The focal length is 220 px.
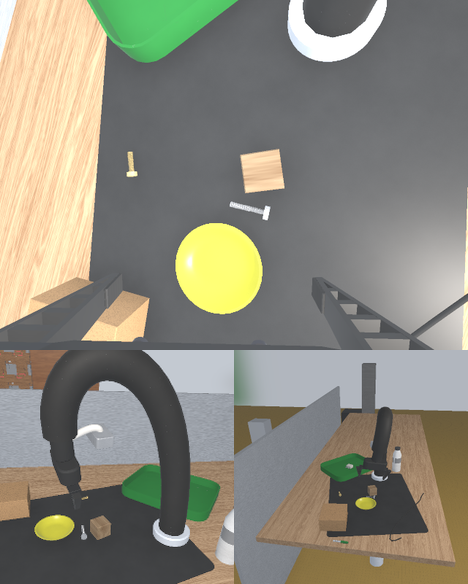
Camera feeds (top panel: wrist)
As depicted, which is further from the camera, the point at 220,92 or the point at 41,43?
the point at 41,43

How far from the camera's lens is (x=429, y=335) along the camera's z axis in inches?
8.14

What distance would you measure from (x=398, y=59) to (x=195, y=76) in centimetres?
21.3

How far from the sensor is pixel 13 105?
1.029ft

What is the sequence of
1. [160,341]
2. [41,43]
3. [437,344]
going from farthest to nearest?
[41,43] → [160,341] → [437,344]

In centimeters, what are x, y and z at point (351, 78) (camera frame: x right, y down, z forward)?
(12.1, -10.0, 22.8)

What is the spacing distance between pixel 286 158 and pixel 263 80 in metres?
0.09

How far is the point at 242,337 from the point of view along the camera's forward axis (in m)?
0.24

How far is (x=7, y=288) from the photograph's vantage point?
30.4 centimetres

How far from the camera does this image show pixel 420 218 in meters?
0.21

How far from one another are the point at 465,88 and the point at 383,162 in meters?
0.10

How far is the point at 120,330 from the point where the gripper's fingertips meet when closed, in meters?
0.17

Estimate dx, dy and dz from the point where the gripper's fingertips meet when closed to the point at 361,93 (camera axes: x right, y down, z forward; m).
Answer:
(0.139, -0.142, 0.105)

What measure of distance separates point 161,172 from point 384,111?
0.25 meters

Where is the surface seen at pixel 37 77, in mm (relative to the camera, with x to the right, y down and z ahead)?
(-272, -135, 307)

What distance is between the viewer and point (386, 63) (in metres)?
0.22

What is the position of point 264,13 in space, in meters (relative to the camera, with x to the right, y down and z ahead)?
(0.034, -0.181, 0.247)

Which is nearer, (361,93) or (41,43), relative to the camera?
(361,93)

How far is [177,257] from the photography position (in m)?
0.24

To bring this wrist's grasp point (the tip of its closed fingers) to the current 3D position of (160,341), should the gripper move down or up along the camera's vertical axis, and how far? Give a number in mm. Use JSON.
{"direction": "down", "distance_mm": 134}

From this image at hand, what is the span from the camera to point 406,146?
21.6 cm

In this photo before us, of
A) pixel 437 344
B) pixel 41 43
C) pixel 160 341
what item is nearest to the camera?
pixel 437 344

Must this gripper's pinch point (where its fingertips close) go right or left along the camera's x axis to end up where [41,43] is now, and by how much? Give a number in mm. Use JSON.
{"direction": "left", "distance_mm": 259}

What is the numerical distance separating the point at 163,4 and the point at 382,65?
25.8cm

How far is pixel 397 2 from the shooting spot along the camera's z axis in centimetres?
22.2

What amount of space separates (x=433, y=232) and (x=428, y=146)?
0.08 m

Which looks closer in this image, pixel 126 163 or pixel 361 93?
pixel 361 93
